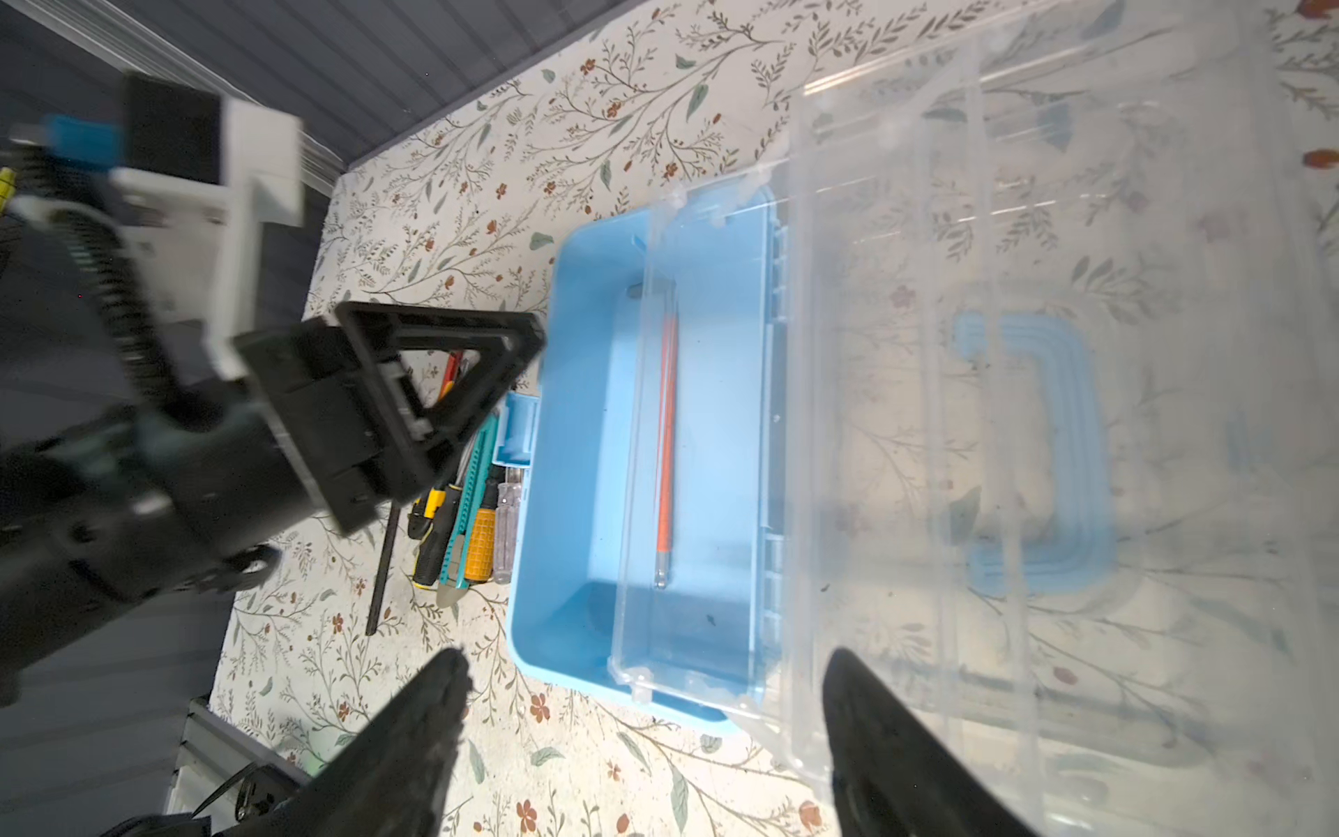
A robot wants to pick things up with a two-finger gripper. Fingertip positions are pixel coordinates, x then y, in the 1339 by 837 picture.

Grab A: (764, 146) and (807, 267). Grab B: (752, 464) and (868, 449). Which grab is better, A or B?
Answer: B

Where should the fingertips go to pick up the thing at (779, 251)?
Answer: [[736, 412], [843, 402]]

